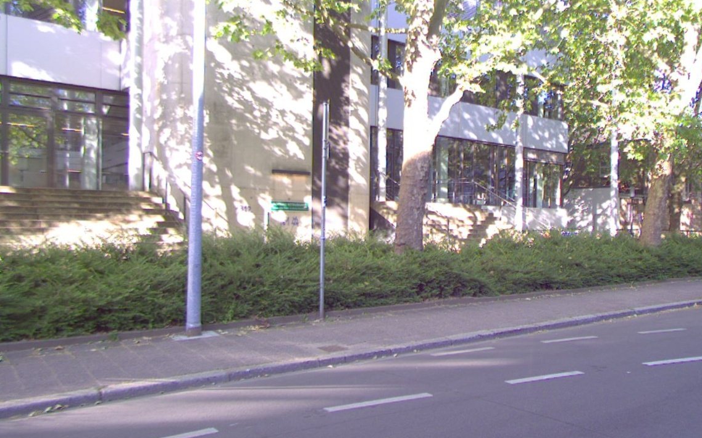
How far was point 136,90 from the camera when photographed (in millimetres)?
16833

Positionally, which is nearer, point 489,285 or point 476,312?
point 476,312

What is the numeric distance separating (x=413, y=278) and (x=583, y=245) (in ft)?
20.3

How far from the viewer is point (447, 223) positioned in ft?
68.1

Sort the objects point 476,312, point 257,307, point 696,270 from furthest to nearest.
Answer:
point 696,270 > point 476,312 > point 257,307

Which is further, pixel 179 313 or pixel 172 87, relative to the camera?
pixel 172 87

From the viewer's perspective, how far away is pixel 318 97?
18.9m

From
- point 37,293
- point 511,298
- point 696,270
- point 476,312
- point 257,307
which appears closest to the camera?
point 37,293

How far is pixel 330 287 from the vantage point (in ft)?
31.8

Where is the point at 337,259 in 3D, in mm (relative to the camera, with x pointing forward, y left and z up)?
(10671, 220, -676)

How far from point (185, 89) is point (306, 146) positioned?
374 centimetres

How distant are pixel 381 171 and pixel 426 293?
10.9m

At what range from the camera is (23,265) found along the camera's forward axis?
8.26 meters

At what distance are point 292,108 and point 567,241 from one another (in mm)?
8698

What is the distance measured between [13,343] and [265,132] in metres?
11.4

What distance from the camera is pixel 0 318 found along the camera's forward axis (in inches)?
287

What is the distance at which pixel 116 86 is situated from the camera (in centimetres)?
2028

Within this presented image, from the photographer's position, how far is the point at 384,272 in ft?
35.1

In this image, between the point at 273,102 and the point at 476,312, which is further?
the point at 273,102

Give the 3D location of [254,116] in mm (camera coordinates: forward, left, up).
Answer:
(17664, 2710, 2795)

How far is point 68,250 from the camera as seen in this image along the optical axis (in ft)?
30.5

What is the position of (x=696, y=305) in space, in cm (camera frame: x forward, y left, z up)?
(1225, -724, -173)

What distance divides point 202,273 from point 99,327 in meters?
1.47
